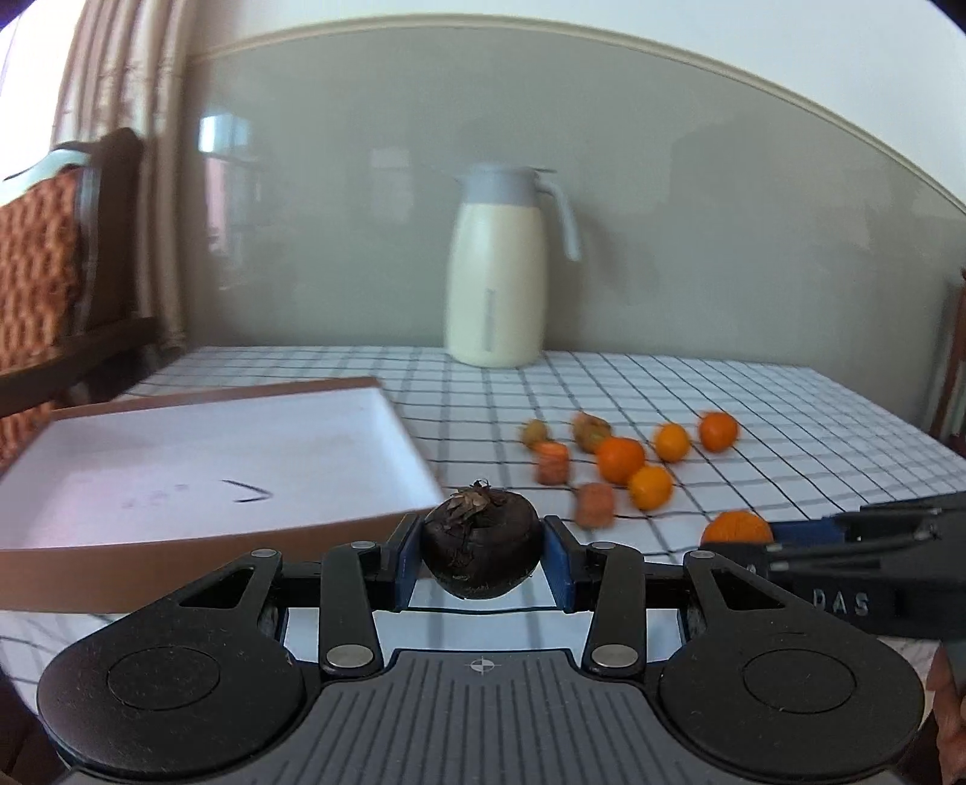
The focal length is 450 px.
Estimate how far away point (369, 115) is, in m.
0.580
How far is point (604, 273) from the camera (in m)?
0.694
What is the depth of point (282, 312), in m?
0.688
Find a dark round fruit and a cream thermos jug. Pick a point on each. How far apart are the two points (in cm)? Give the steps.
Dark round fruit: at (481, 543), depth ≈ 12.7 cm
Cream thermos jug: at (498, 252), depth ≈ 54.6 cm
Offset across the image ≈ 24.7 cm
Depth offset = 54.6 − 12.7 = 41.9 cm
Total distance = √(offset across the image² + depth offset²) = √(24.7² + 41.9²) = 48.6 cm
